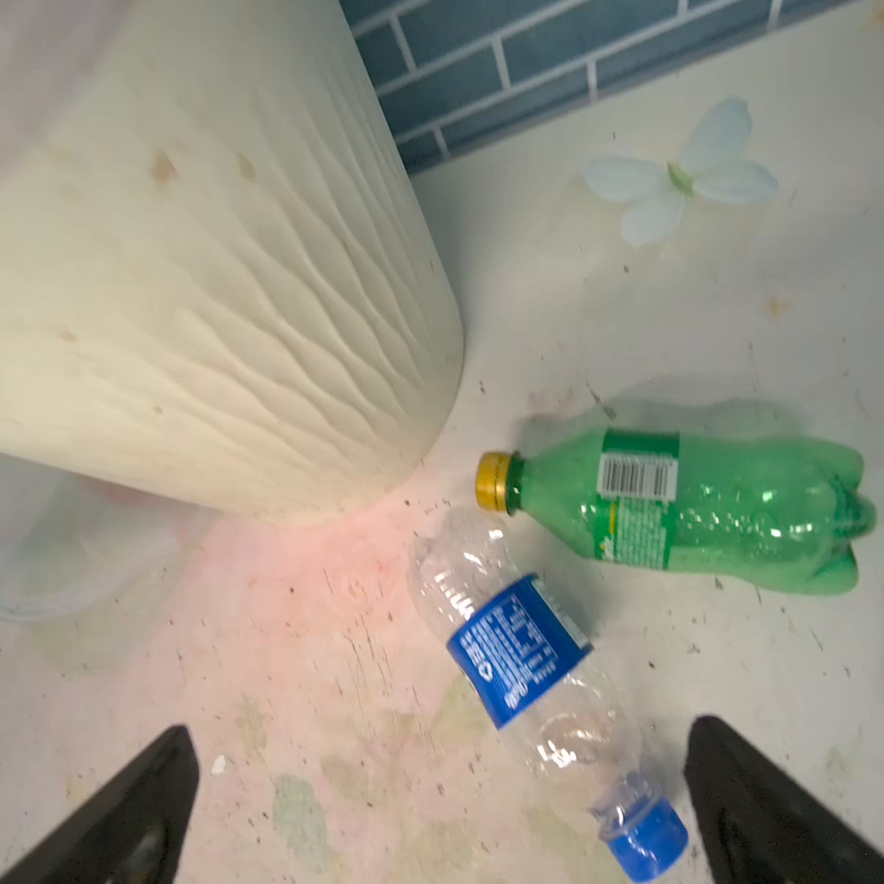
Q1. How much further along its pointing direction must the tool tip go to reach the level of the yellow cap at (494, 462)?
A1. 17.0 centimeters

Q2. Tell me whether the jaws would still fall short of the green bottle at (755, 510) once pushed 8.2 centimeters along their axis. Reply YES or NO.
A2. YES

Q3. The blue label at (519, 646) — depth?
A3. 21.5 centimeters

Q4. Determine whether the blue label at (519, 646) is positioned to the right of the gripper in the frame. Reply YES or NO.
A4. YES

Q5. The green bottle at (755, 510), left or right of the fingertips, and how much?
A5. Right by 12.8 centimeters

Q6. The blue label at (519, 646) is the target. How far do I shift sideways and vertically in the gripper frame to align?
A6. Right by 3.8 centimeters, then down by 7.5 centimeters

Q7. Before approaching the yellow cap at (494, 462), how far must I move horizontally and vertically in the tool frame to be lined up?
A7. Right by 3.4 centimeters, then down by 2.9 centimeters

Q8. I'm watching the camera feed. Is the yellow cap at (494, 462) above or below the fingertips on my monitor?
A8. Above

